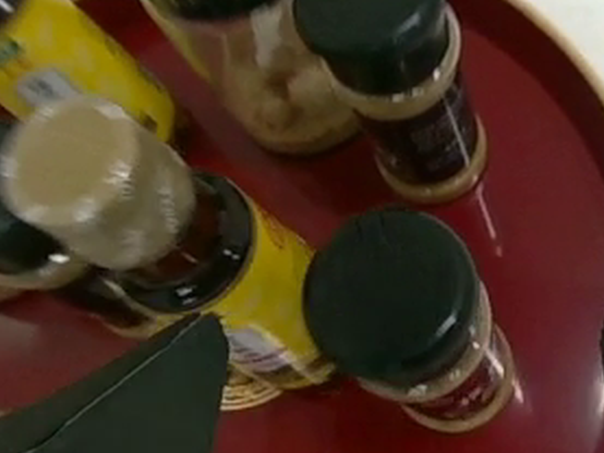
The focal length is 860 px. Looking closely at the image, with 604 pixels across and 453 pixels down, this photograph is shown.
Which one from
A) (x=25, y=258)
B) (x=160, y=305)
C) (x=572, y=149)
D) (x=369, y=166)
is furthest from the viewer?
(x=369, y=166)

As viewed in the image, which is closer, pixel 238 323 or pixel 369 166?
pixel 238 323

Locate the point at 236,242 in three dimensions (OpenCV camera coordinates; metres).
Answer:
(-0.015, 0.004, 0.206)

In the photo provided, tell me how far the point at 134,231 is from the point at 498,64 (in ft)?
0.62

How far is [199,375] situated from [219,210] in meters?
0.07

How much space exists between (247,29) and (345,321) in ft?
0.35

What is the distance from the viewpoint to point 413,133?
26.1 cm

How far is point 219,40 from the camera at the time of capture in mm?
263

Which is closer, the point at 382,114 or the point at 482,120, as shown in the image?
the point at 382,114

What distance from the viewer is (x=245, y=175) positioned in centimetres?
33.8

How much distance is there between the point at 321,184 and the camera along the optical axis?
326mm

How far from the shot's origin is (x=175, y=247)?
0.622 feet

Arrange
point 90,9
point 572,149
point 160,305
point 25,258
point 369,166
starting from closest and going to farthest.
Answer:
point 160,305 → point 25,258 → point 572,149 → point 369,166 → point 90,9

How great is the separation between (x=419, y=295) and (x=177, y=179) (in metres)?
0.06

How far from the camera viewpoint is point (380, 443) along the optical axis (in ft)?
0.94

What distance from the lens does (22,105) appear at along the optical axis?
286 mm

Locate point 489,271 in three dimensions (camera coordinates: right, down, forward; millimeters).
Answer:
(65, 16, 293)

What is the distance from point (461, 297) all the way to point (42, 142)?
92mm

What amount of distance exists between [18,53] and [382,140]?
0.11 metres

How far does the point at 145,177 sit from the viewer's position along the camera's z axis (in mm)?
172

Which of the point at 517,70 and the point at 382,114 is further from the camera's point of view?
the point at 517,70

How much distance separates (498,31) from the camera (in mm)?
316

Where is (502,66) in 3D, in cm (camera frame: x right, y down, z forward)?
(7.6, -6.1, 31.8)
